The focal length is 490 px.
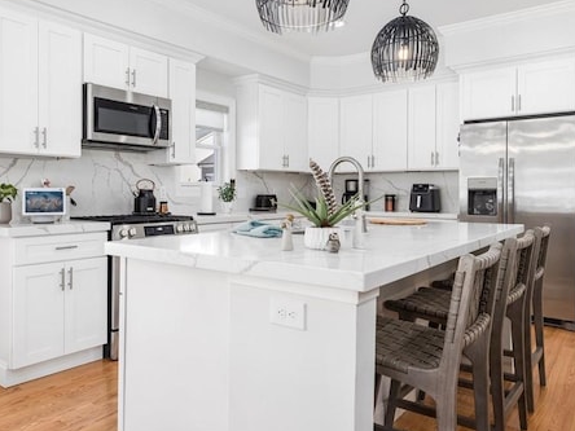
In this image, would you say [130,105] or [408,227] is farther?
[130,105]

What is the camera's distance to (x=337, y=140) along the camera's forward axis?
5.93 metres

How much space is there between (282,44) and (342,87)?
98cm

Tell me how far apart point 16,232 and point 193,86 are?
210cm

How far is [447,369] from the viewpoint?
61.9 inches

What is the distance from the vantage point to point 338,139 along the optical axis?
5.93 metres

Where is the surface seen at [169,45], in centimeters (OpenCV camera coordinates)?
(-100, -143, 402)

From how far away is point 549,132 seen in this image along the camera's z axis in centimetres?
425

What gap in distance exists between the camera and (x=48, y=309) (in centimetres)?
303

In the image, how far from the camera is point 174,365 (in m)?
1.87

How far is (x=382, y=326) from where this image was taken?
1966mm

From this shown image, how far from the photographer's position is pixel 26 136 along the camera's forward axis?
315 cm

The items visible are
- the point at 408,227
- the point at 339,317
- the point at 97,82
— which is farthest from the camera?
the point at 97,82

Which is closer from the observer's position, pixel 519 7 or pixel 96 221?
pixel 96 221

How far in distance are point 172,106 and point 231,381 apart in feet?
9.74

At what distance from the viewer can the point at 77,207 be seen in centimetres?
379

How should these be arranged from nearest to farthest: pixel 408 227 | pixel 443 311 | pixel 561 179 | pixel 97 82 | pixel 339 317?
1. pixel 339 317
2. pixel 443 311
3. pixel 408 227
4. pixel 97 82
5. pixel 561 179

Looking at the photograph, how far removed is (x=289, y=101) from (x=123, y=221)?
287 cm

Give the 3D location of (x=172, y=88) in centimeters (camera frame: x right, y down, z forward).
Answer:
(-99, -109, 412)

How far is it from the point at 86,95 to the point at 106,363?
190cm

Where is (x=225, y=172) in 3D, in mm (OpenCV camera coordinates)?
(-684, -476, 5363)

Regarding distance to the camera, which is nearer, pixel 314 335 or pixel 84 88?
pixel 314 335

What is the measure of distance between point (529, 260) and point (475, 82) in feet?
9.02
